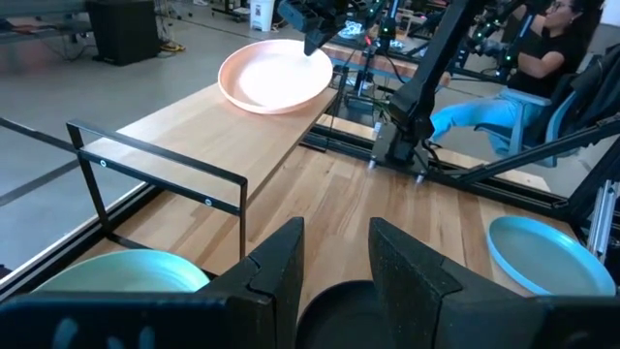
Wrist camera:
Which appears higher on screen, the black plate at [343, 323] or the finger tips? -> the finger tips
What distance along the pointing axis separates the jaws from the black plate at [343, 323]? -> 19.6 centimeters
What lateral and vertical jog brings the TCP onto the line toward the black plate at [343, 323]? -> 2.7 centimeters to the right / 23.7 centimeters down
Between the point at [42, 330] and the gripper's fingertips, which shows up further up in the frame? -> the gripper's fingertips
